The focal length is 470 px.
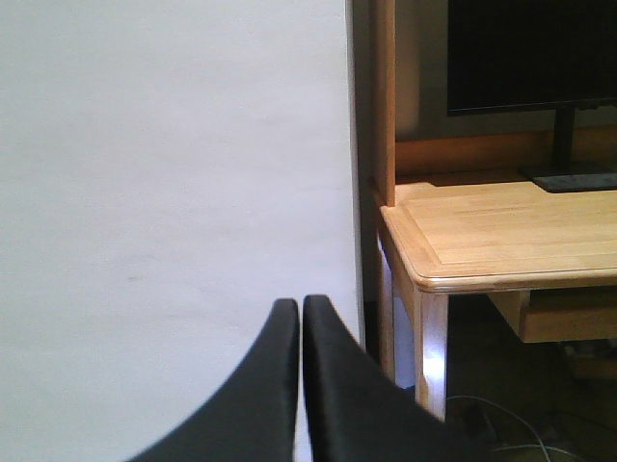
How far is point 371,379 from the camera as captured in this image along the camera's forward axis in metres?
0.085

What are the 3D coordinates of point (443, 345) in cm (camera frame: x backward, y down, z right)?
(-67.1, 18.8, 20.3)

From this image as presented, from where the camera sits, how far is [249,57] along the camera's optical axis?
805 mm

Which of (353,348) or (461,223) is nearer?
(353,348)

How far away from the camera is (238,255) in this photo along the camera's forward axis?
2.781ft

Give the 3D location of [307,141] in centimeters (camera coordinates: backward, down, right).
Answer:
(-76.1, -10.9, 1.4)

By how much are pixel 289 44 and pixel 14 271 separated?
2.035 feet

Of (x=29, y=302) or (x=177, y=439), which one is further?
(x=29, y=302)

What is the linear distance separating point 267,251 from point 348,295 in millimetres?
220

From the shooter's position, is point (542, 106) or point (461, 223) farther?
point (542, 106)

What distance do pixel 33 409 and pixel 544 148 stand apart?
3.856 ft

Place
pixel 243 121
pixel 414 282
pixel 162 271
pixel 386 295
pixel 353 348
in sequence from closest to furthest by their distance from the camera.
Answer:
pixel 353 348, pixel 414 282, pixel 243 121, pixel 162 271, pixel 386 295

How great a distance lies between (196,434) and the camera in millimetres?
65

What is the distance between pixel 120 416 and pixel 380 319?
0.576 metres

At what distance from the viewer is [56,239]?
2.744 feet

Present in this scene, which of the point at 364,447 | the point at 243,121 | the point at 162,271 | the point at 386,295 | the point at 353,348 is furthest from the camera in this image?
the point at 386,295

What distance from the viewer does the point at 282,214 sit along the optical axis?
0.816 meters

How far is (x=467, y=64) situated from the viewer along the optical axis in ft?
2.920

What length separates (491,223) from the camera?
2.568ft

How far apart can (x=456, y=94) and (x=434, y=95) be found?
0.172m

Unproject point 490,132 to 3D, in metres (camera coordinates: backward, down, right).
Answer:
(-1.102, -0.179, 0.439)

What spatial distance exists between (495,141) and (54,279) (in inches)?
37.04

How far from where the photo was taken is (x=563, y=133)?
3.345 ft
